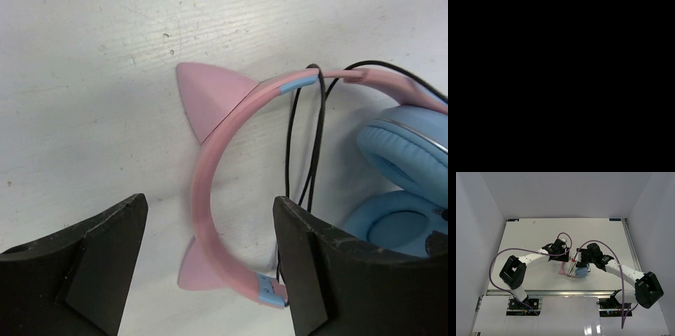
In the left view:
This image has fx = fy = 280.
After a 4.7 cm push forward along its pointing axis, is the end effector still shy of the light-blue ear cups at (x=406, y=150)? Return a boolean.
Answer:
false
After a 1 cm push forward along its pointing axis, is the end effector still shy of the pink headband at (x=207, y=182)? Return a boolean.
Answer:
true
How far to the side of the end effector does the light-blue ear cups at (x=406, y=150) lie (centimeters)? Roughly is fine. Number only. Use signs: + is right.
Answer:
+12
